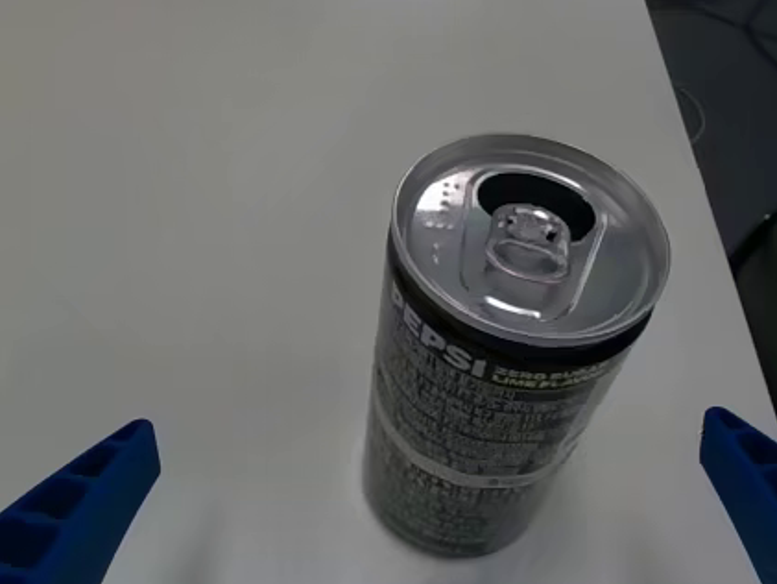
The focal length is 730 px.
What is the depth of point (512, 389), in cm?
12.9
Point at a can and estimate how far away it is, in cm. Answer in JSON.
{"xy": [504, 298], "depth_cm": 12.6}
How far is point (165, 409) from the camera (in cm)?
21.3
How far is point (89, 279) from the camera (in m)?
0.242
